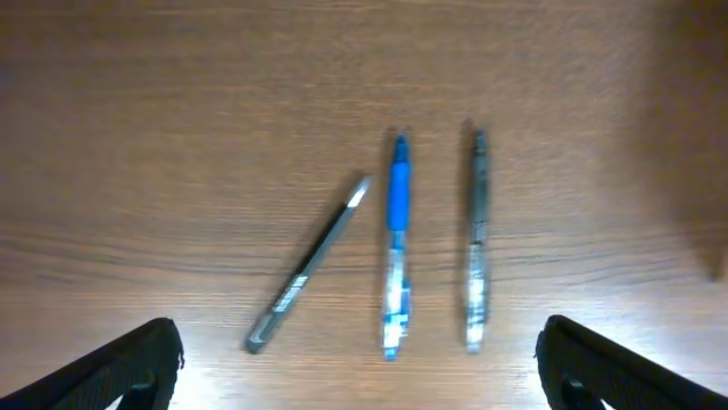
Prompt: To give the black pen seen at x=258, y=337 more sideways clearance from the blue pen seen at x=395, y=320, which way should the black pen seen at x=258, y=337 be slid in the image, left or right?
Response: Left

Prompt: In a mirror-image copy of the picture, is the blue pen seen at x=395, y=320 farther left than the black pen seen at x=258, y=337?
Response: Yes

